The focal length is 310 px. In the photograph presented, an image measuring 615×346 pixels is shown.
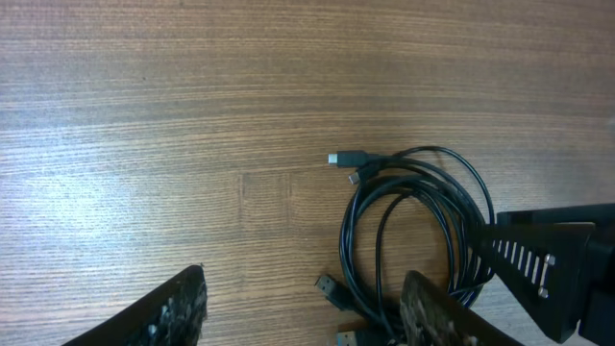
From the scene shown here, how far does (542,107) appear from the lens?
0.297 m

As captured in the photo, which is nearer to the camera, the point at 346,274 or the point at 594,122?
the point at 346,274

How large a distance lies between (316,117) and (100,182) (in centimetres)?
16.8

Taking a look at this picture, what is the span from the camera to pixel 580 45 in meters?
0.316

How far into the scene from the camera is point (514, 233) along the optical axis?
0.627 feet

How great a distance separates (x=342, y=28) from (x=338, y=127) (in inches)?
3.56

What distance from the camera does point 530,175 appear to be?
0.284 m

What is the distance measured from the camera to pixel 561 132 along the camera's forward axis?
297 mm

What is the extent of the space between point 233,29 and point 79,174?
161mm

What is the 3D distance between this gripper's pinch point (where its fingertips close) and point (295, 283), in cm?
14.8

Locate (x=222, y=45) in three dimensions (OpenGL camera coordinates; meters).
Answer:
(-0.070, 0.104, -0.252)

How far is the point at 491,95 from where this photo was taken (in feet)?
0.948

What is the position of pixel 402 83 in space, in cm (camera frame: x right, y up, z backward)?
(8.3, 8.0, -27.5)

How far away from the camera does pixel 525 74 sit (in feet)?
0.981

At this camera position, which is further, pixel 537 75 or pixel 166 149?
pixel 537 75

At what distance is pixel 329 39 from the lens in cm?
26.9

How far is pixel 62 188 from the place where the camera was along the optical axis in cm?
21.8

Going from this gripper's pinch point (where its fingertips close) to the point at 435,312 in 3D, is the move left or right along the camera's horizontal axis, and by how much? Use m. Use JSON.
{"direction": "right", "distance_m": 0.031}

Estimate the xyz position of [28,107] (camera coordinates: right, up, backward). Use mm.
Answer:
(-201, 48, -221)

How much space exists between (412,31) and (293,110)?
0.450 ft

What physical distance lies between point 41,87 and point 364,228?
0.263 m

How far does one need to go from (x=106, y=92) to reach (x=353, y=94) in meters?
0.193

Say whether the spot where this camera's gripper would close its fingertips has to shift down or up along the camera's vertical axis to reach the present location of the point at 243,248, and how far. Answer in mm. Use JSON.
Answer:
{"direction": "down", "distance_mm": 22}

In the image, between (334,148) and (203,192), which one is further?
(334,148)

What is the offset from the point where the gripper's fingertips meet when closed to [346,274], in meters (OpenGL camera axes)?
(0.030, -0.043, -0.141)
